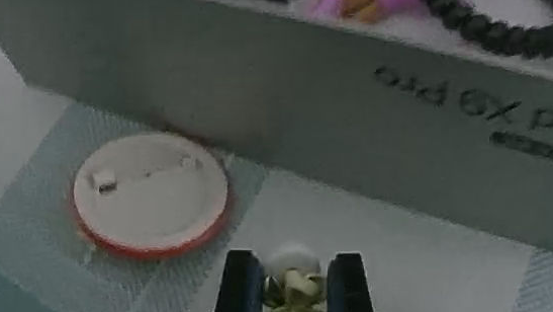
Operator: With respect to the round badge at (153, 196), is the grey box at (393, 108) on the right or the left as seen in the photo? Return JSON.
Robot: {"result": "right"}
Operator: Is the round badge too broad to fit between fingers with a 6 centimeters opening? Return JSON.
Robot: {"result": false}
Operator: Tell me if the grey box at (393, 108) is up or down from the round badge in this photo. Return JSON.
Robot: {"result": "up"}
